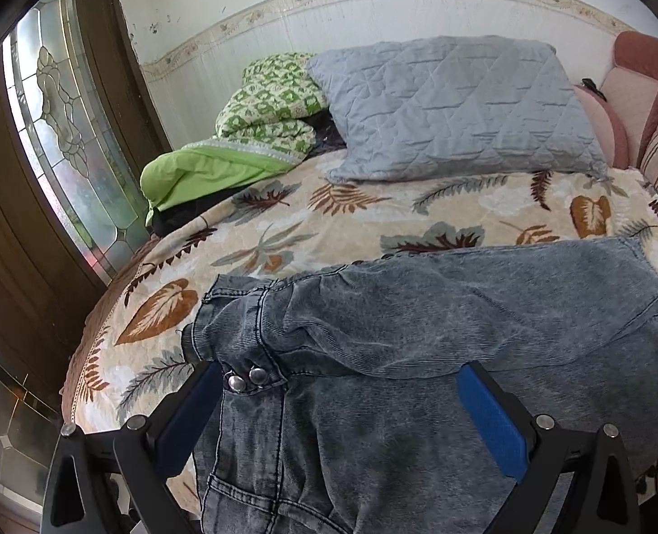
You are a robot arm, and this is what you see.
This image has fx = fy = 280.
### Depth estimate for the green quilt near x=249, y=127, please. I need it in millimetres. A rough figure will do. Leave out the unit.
581

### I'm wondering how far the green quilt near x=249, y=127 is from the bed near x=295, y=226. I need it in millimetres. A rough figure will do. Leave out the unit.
326

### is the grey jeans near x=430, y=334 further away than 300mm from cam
no

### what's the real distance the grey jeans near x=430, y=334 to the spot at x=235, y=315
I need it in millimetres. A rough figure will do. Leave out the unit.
163

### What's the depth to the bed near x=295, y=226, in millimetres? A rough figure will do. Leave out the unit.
452

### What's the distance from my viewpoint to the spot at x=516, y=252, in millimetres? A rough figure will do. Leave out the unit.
286

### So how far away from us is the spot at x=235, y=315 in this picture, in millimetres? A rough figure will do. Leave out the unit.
218

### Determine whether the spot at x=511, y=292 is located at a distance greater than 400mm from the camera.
no

